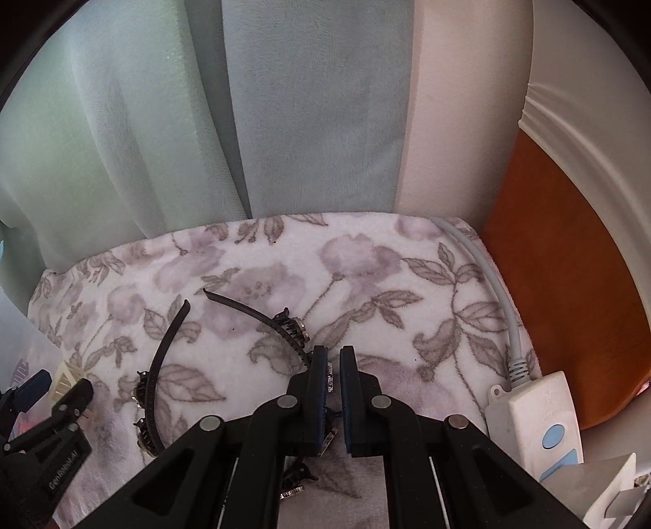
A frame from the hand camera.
[request] Of the two, the spot at (399, 434) and the spot at (447, 114), which is closest to the camera?
[reply] the spot at (399, 434)
[request] From where the camera sits, does the spot at (367, 387) lie nearer than the spot at (186, 136)? Answer yes or no.
[reply] yes
[request] Find the distance between the spot at (447, 271) and the camera. I need it in cm.
[reply] about 17.4 cm
[request] Between the spot at (285, 453) and the spot at (122, 350), what's closest to the camera?
[reply] the spot at (285, 453)
[request] The spot at (285, 453) and the spot at (367, 387): distance? I need it in cm.
[reply] about 4.0 cm
[request] how far apart the spot at (186, 136) and the spot at (447, 114)
I need it in cm.
[reply] about 19.2 cm
